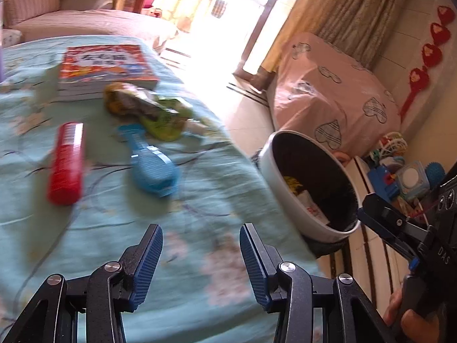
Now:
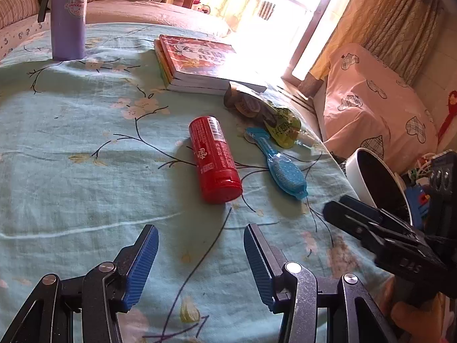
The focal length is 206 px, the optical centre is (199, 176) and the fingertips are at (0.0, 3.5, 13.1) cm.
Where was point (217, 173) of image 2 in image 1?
[55, 176]
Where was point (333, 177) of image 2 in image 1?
[229, 166]
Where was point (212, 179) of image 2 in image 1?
[53, 182]
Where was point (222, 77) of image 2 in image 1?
[108, 79]
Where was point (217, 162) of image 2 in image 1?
[57, 166]
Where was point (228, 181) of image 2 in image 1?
[61, 183]
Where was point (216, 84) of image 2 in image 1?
[101, 88]
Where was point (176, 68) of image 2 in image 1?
[61, 80]
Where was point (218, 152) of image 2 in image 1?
[62, 155]
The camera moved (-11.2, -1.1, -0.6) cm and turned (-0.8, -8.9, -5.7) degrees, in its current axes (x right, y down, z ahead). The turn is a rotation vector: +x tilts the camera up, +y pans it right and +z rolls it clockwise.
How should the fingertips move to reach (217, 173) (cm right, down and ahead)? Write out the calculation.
Match in image 1: (55, 176)
Lens distortion: too large to triangulate
Depth by eye ≈ 16.6 cm
Right of the camera = (x − centre x) × depth / focal length = (217 − 199) × 16.6 / 206 = 1.5 cm
Down from the camera = (y − centre y) × depth / focal length = (173 − 176) × 16.6 / 206 = -0.2 cm
Offset = (right, down, depth) − fingertips = (1.5, -0.2, 16.6) − (0.0, 3.5, 13.1) = (1.5, -3.7, 3.5) cm
Between the fingers? no
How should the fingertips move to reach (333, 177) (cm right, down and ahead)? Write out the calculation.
Match in image 1: (229, 166)
Lens distortion: too large to triangulate
Depth by eye ≈ 24.4 cm
Right of the camera ≈ 18.9 cm
Down from the camera ≈ 0.1 cm
Offset = (right, down, depth) − fingertips = (18.9, 0.1, 24.4) − (0.0, 3.5, 13.1) = (18.9, -3.4, 11.3) cm
Between the fingers? no
